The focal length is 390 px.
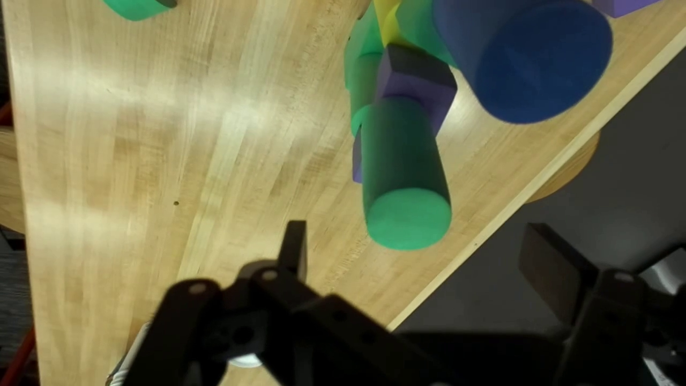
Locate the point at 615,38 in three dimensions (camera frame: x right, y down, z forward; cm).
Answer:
(26.5, -15.1, 38.3)

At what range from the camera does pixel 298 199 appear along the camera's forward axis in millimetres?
512

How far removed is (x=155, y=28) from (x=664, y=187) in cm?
212.4

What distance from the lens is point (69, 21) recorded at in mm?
363

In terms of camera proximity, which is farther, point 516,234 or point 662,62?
point 516,234

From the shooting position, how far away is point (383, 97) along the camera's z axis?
8.01 inches

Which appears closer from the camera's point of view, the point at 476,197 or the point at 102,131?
the point at 102,131

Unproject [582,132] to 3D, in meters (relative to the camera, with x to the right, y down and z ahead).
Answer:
(0.275, -0.070, 0.451)

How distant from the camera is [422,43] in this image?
188mm

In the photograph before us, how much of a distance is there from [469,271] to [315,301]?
214.4 centimetres

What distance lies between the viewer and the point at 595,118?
1.446ft

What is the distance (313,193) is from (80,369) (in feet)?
2.290

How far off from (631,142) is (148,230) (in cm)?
178.9

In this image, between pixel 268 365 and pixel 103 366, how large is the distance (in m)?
0.899

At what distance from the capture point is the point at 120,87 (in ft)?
1.336

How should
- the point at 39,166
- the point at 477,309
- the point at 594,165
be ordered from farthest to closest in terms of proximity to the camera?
the point at 477,309
the point at 594,165
the point at 39,166

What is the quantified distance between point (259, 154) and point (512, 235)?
1.737 m

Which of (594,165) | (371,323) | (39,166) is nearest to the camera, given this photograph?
(371,323)

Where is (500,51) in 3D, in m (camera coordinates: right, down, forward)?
(0.045, -0.041, 0.113)

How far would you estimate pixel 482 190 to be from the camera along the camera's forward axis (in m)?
0.502

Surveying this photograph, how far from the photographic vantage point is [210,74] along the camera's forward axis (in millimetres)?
400

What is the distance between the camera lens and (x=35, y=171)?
1.559 feet
